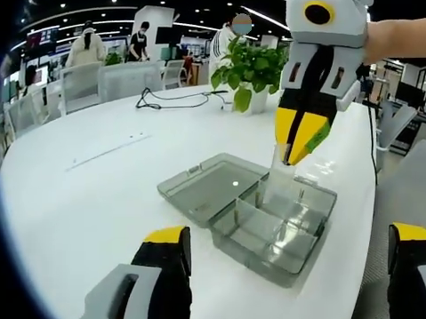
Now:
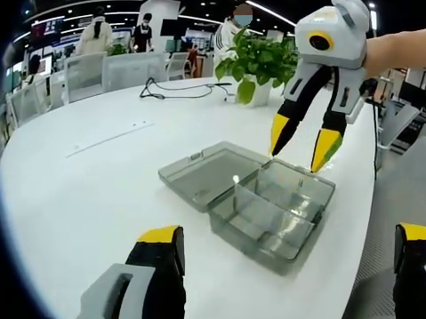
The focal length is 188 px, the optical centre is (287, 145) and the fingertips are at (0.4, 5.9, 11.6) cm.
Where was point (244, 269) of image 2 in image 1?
[247, 283]
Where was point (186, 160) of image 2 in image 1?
[184, 174]
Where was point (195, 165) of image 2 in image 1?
[193, 179]
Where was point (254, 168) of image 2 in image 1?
[254, 180]
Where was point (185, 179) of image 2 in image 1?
[184, 194]
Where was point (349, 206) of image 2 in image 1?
[350, 215]
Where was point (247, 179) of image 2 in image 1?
[247, 191]
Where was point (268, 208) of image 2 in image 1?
[269, 221]
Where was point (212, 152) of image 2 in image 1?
[210, 164]
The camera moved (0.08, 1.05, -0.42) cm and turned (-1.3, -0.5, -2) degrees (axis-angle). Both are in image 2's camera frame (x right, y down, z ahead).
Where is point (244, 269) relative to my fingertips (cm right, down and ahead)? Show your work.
In image 1: (247, 283)
Lens distortion: too large to triangulate
Depth by eye ≈ 17.2 cm
Right of the camera ≈ -4.9 cm
Down from the camera ≈ 13.9 cm
Offset = (right, down, depth) − fingertips = (-4.9, 13.9, 17.2) − (0.4, 5.9, 11.6) = (-5.3, 8.0, 5.6) cm
Between the fingers? no
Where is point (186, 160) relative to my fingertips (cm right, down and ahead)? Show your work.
In image 1: (184, 174)
Lens distortion: too large to triangulate
Depth by eye ≈ 28.1 cm
Right of the camera ≈ -17.0 cm
Down from the camera ≈ 2.5 cm
Offset = (right, down, depth) − fingertips = (-17.0, 2.5, 28.1) − (0.4, 5.9, 11.6) = (-17.4, -3.4, 16.5) cm
Between the fingers? no
